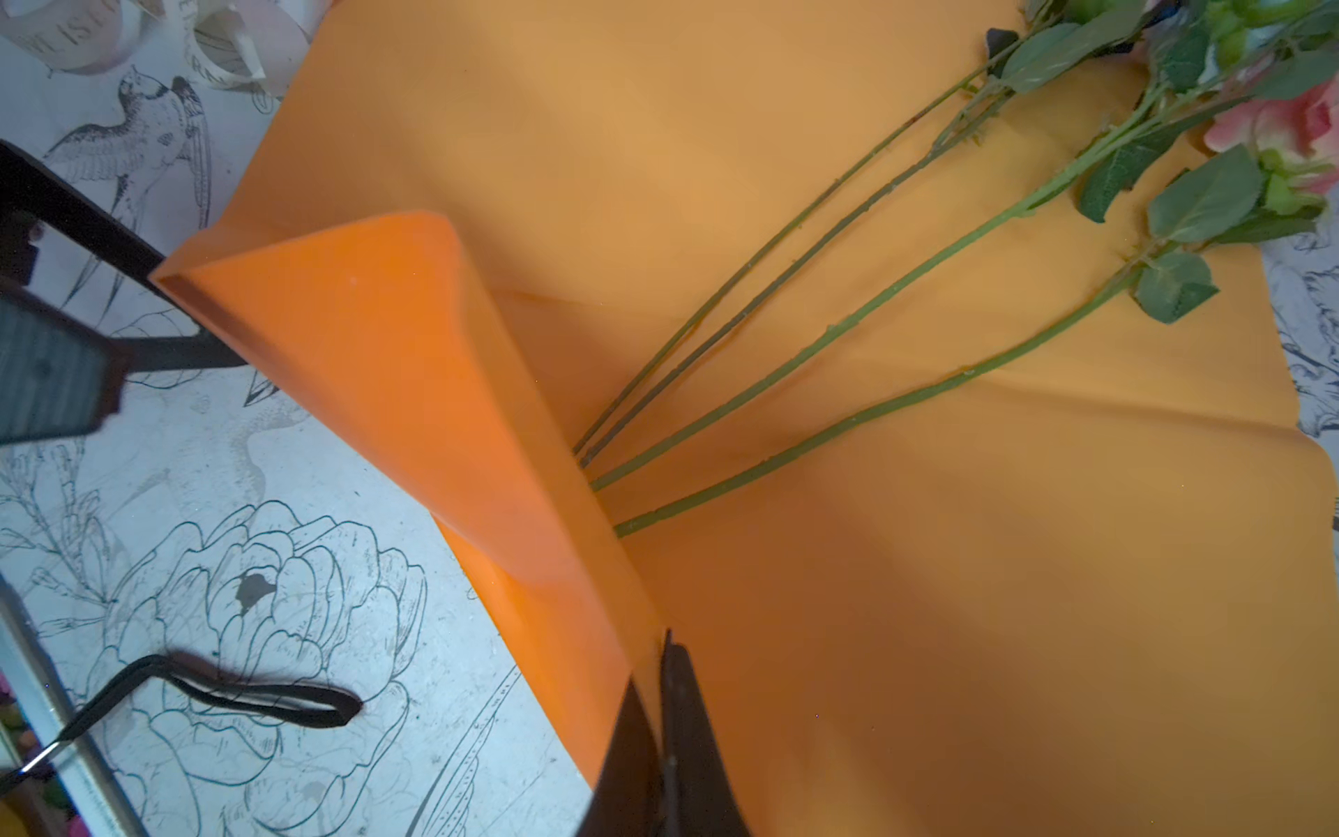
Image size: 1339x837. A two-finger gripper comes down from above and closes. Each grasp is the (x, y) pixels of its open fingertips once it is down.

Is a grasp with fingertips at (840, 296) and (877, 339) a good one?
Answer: Yes

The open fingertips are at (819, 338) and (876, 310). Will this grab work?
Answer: No

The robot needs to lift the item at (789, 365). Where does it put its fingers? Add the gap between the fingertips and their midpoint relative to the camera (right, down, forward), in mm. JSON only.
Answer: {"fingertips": [[833, 302], [867, 345]], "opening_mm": 27, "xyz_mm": [102, -41, 249]}

